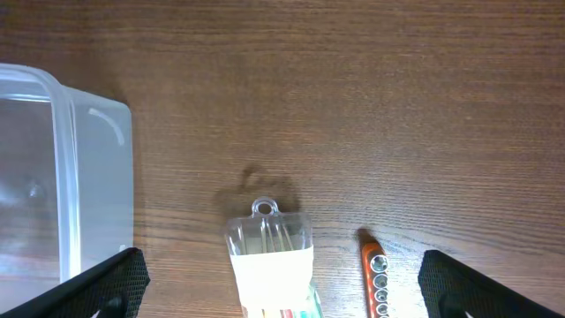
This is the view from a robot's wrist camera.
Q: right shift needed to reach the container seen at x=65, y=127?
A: No.
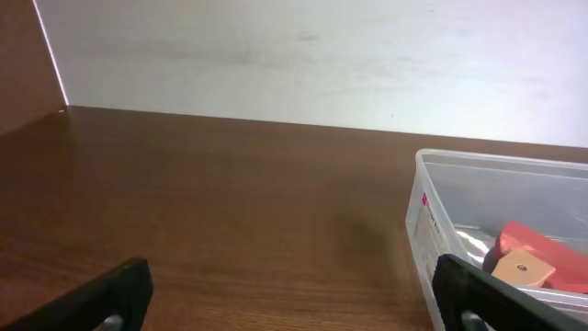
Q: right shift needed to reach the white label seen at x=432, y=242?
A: Yes.
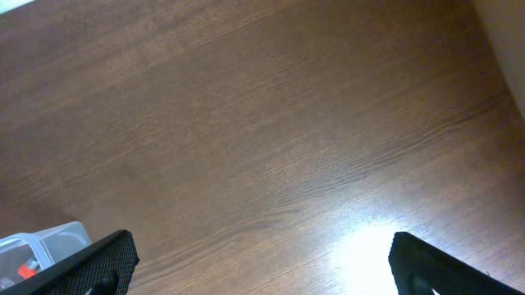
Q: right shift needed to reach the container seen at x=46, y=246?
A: No.
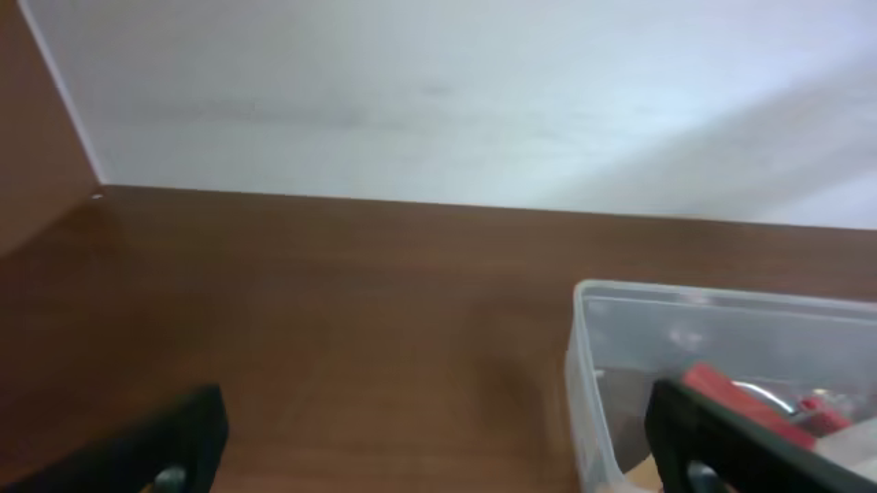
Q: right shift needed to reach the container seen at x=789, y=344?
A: Yes.
